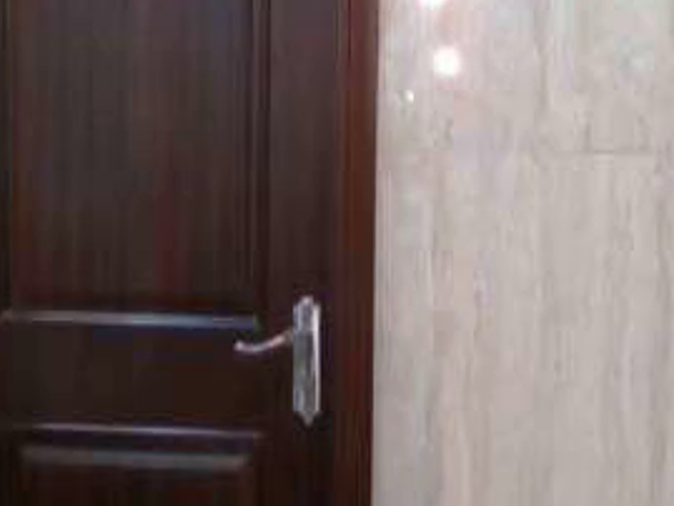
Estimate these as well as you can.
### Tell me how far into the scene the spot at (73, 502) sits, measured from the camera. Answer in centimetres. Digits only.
136

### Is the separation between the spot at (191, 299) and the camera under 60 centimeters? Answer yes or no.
no

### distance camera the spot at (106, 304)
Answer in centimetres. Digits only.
137

